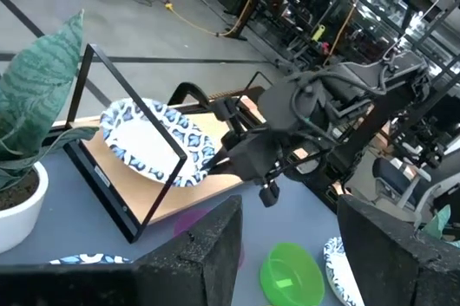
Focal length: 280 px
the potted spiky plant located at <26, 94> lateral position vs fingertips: 23.2 cm to the left.
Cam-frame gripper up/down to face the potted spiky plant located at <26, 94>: Up.
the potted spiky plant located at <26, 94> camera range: 25.7 cm.
